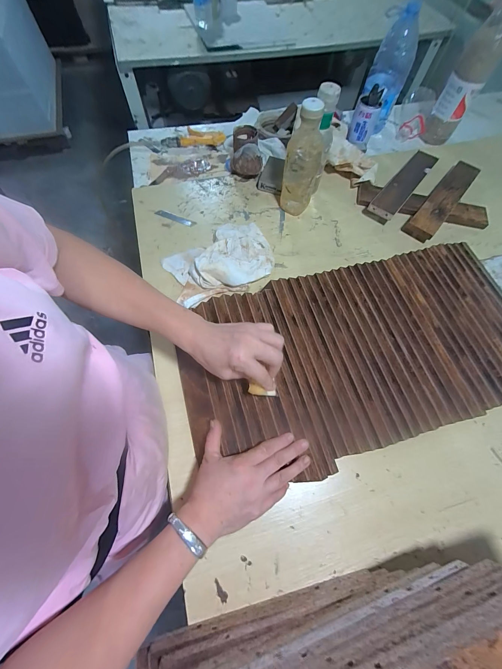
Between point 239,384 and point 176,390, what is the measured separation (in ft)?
0.41

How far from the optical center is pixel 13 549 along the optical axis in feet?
0.52

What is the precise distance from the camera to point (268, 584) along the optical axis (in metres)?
0.35

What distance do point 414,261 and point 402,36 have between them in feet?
1.87

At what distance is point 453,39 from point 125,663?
77.65 inches

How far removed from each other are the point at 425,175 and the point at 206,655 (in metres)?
0.99

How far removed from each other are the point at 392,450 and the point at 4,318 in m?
0.52

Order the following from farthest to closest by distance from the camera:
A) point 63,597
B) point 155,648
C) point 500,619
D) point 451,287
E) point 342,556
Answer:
point 451,287 → point 342,556 → point 155,648 → point 63,597 → point 500,619

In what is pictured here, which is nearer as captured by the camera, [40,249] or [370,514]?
[40,249]

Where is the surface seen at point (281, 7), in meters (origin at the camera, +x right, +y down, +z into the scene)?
(0.124, -1.340, 1.051)

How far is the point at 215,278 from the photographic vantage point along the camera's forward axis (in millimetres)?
509

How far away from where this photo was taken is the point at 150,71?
91.1 centimetres

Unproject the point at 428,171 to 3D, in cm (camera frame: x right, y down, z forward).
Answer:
(46.2, -42.6, 66.9)

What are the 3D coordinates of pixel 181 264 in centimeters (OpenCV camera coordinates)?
(-14.8, -15.0, 54.6)

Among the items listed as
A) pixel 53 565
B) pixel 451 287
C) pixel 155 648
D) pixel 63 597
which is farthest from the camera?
pixel 451 287

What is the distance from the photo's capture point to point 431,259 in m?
0.52

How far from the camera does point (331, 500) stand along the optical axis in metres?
0.40

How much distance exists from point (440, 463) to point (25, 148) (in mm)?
3042

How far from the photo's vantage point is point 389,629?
0.26 metres

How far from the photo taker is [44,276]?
280mm

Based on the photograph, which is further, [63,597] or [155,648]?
[155,648]

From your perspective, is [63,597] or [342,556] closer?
[63,597]

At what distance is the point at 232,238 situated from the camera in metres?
0.55
